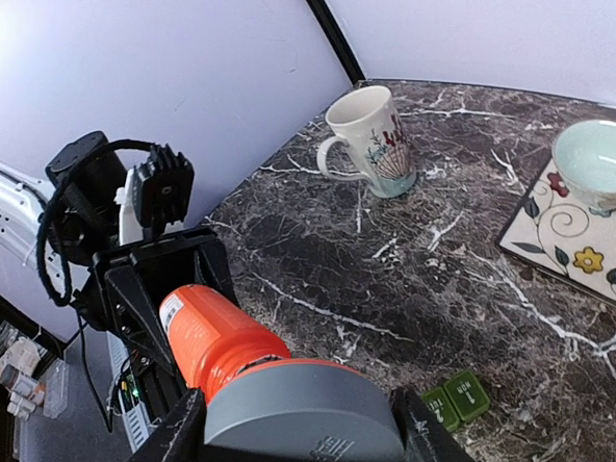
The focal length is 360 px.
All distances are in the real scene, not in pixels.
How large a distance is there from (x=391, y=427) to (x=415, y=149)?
532mm

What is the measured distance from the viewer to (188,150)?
28.53 inches

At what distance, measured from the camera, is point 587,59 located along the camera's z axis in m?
0.392

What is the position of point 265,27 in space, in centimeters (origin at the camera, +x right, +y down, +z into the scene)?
(-9.5, -46.9, 72.8)

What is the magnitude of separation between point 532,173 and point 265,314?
39.9 centimetres

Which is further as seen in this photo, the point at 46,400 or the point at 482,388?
the point at 46,400

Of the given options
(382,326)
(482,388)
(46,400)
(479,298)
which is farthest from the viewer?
(46,400)

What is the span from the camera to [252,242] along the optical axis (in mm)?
593

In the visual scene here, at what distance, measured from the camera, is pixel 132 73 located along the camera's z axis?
1.991 feet

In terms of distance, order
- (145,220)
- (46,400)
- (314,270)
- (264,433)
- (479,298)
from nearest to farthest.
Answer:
(264,433), (145,220), (479,298), (314,270), (46,400)

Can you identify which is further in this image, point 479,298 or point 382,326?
point 382,326

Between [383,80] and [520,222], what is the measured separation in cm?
55.7

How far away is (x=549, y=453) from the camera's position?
20.2cm

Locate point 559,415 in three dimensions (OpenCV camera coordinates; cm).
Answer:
(20.9, 15.3, 21.8)

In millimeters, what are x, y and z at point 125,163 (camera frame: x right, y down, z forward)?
(-373, -137, 655)

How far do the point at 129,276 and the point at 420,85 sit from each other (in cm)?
67.7

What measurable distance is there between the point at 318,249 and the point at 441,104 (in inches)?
14.09

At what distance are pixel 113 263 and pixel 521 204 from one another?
0.406m

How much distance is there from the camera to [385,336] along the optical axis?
1.183 ft

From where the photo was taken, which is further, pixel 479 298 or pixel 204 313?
pixel 479 298

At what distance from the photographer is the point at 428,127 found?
1.874 ft

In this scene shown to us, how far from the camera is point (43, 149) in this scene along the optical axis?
55.1cm

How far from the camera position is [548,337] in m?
0.267
